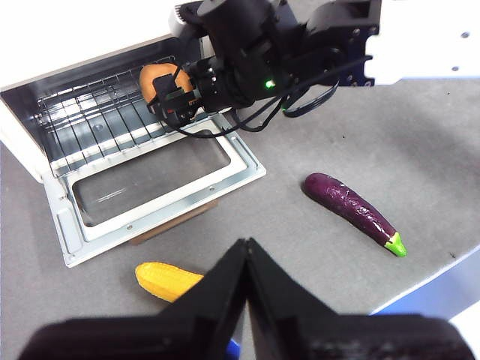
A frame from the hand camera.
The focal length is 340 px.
Query: The potato within 900 mm of the fingers' ends?
Result: yes
Query: If I wanted my jaws lined up with the yellow corn cob, how far would I slide sideways? No need to be exact.
Result: 98 mm left
Query: The yellow corn cob: how far in front of the fingers, along the direction the hand points? No need to be exact.
Result: 244 mm
Query: Robot, how far up or down in your own frame do you need to shift to line up with the yellow corn cob? No need to be exact.
Result: 192 mm down
